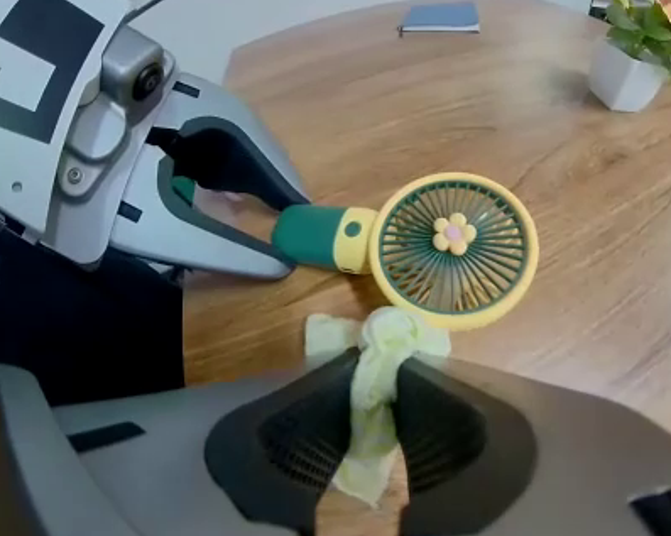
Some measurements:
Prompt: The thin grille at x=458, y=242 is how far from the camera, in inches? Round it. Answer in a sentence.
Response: The range from the camera to the thin grille at x=458, y=242 is 4 inches.

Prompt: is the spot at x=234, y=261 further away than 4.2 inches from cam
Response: Yes.

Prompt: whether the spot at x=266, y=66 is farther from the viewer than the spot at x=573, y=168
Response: Yes.

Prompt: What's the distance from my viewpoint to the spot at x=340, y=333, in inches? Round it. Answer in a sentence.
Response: The range from the camera to the spot at x=340, y=333 is 5 inches.

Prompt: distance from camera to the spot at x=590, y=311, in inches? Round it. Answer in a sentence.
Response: The photo places the spot at x=590, y=311 at a depth of 4 inches.

